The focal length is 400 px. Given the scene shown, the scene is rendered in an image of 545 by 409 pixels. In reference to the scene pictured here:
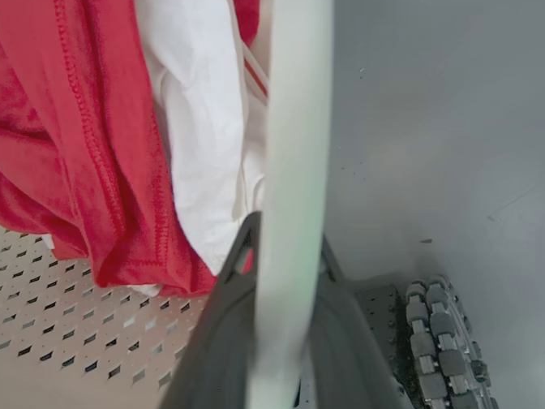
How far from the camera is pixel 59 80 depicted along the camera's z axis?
6.97 inches

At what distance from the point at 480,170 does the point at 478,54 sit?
86 mm

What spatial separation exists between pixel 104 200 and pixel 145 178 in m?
0.023

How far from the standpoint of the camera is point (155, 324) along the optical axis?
0.694ft

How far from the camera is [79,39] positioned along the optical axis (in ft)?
0.581

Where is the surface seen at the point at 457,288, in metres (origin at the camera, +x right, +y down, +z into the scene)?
(0.162, 0.074, 0.350)

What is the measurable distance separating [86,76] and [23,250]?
12.8cm

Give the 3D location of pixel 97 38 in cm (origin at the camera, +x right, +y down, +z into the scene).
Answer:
(-8.2, -7.7, 18.5)

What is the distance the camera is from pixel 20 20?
0.175 metres

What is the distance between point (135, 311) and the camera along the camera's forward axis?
21.7 centimetres

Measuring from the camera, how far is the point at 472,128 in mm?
304

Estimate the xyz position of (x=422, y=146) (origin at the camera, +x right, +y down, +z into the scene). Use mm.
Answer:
(119, -46, 318)

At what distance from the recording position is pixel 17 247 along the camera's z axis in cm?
24.6

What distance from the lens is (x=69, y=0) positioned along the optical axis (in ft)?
0.564

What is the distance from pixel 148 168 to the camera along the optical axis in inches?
7.72
